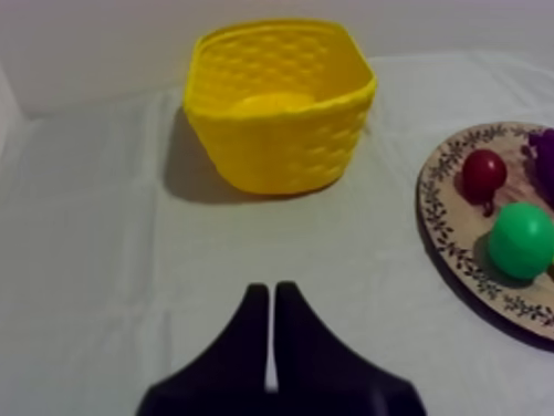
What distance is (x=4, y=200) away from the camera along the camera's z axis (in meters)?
0.489

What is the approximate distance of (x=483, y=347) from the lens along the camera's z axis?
1.020ft

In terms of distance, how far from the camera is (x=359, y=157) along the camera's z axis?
0.493m

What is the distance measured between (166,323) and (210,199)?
155 mm

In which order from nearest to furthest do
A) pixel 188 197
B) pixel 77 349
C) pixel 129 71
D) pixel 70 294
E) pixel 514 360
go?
pixel 514 360 → pixel 77 349 → pixel 70 294 → pixel 188 197 → pixel 129 71

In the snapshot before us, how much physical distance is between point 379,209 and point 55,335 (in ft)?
1.118

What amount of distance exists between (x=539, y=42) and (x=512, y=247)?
1.994 ft

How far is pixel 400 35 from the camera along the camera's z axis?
2.162ft

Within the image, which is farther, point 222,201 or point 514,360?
point 222,201

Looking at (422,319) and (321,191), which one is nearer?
(422,319)

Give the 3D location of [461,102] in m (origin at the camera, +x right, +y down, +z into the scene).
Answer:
(0.268, -0.152, 0.565)

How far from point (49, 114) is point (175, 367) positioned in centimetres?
52.5

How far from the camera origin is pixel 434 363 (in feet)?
1.008

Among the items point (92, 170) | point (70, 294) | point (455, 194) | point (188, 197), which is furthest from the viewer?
point (92, 170)

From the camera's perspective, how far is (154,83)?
2.126ft

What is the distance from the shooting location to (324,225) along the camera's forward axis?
422mm

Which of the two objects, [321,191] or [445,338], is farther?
[321,191]

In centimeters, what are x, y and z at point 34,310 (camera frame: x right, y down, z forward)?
(-23.8, 10.1, 36.5)

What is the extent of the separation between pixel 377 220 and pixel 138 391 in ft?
0.897

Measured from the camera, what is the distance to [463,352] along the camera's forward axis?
310mm

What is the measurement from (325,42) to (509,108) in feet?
0.938

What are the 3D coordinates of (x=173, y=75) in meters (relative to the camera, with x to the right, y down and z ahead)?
(-0.164, -0.211, 0.645)

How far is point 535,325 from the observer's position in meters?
0.304
